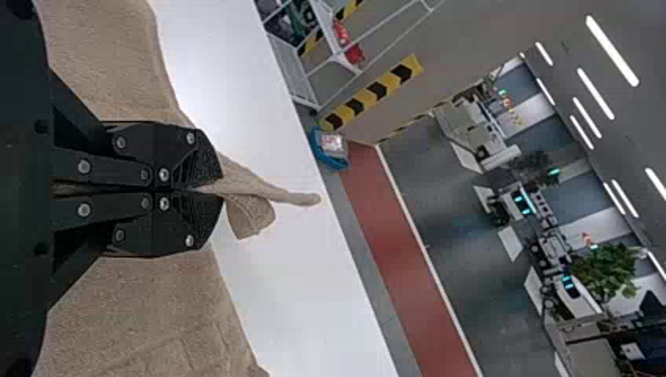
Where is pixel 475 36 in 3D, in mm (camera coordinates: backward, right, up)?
(-2018, 816, 895)

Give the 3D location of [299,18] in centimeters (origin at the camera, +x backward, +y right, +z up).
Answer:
(-255.8, -29.3, 127.4)

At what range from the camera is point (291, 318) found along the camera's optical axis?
0.366 meters

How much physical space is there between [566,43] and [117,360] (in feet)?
28.263

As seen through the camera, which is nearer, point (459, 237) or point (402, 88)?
point (402, 88)

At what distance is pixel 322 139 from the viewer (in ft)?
7.349

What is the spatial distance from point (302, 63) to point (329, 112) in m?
0.482

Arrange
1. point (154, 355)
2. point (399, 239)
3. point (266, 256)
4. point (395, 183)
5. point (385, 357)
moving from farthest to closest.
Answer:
1. point (395, 183)
2. point (399, 239)
3. point (385, 357)
4. point (266, 256)
5. point (154, 355)

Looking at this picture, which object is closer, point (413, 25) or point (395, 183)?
point (413, 25)

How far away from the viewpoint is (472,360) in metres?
2.716

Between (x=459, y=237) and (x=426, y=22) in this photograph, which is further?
(x=459, y=237)

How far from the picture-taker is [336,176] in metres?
2.381

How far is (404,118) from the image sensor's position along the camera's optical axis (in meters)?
2.729

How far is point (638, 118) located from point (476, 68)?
492.6 cm

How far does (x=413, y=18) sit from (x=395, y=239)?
1551 millimetres

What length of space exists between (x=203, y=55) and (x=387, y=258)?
214.7 centimetres

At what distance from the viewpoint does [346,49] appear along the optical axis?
1921mm

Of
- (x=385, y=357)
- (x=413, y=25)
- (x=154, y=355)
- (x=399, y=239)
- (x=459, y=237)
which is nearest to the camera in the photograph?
(x=154, y=355)

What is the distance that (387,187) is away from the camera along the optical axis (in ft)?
9.883

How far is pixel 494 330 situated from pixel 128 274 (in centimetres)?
391.7

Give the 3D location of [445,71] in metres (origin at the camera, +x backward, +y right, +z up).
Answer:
(-2.266, 0.714, 0.771)

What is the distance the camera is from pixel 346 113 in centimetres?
235.7

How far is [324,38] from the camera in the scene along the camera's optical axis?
8.019 ft
